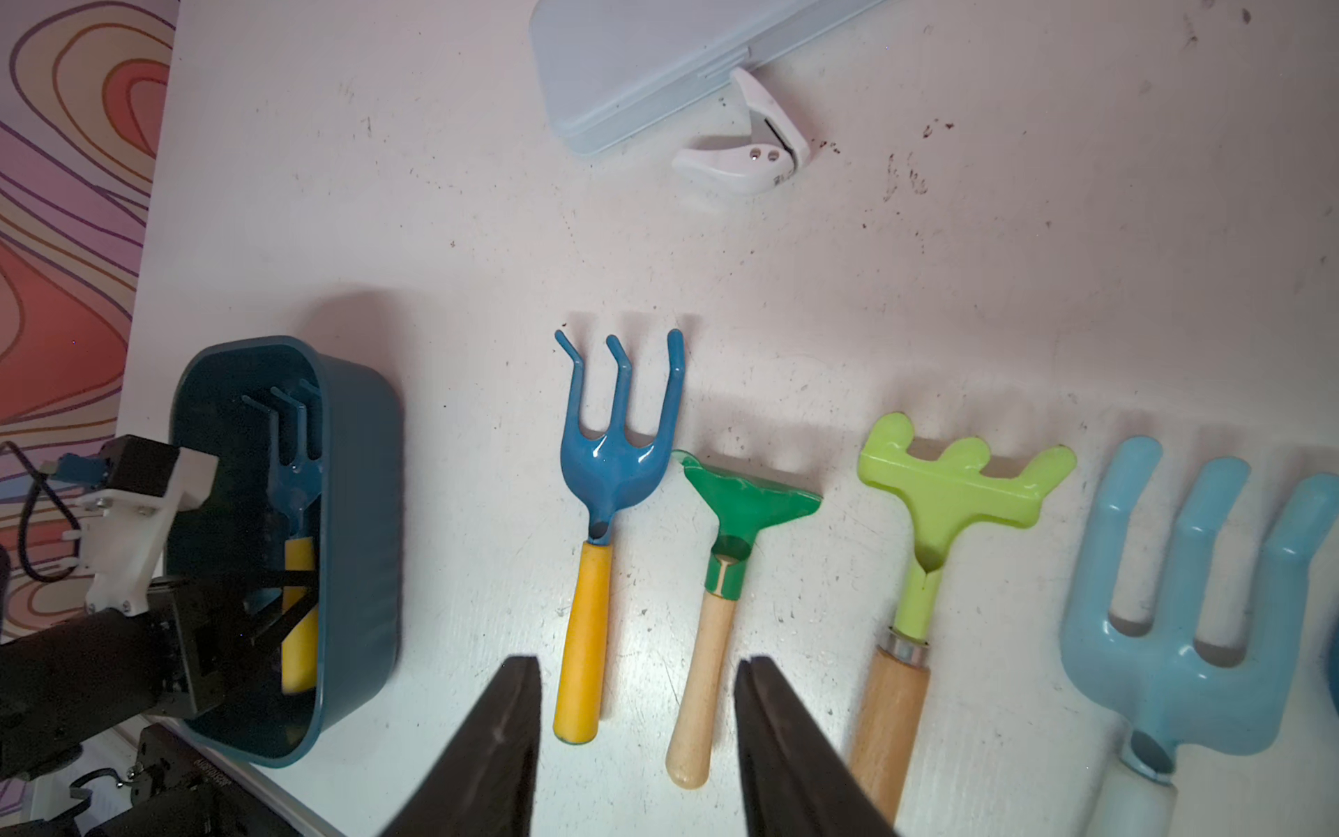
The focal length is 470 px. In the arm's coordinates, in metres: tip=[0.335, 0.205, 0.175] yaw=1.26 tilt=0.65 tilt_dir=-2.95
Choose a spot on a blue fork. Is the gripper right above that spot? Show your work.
Blue fork: at (611, 472)
Going straight down, the gripper lands at: (755, 553)
Gap right in the image ≈ -0.080 m
Gap up in the image ≈ 0.039 m
Image right, in the arm's axes = (cos(yaw), sin(yaw)) = (cos(1.26), sin(1.26)) = (0.306, 0.952)
Image up, in the arm's axes = (-sin(yaw), cos(yaw)) = (-0.952, 0.306)
Move = gap right × image right + gap up × image up = -0.080 × (0.306, 0.952) + 0.039 × (-0.952, 0.306) = (-0.062, -0.064) m
New position = tip + move = (0.335, 0.205) + (-0.062, -0.064) = (0.273, 0.141) m
Distance to move = √((-0.062)² + (-0.064)²) = 0.089 m
Lined up (within 0.02 m)? 0.089 ≥ 0.02, so no
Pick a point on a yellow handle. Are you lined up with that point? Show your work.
Yellow handle: at (588, 620)
Going straight down, the gripper lands at: (755, 553)
Gap right in the image ≈ -0.092 m
Gap up in the image ≈ -0.038 m
Image right, in the arm's axes = (cos(yaw), sin(yaw)) = (cos(1.26), sin(1.26)) = (0.306, 0.952)
Image up, in the arm's axes = (-sin(yaw), cos(yaw)) = (-0.952, 0.306)
Move = gap right × image right + gap up × image up = -0.092 × (0.306, 0.952) + (-0.038) × (-0.952, 0.306) = (0.008, -0.099) m
New position = tip + move = (0.335, 0.205) + (0.008, -0.099) = (0.343, 0.106) m
Distance to move = √(0.008² + (-0.099)²) = 0.099 m
Lined up (within 0.02 m)? 0.099 ≥ 0.02, so no
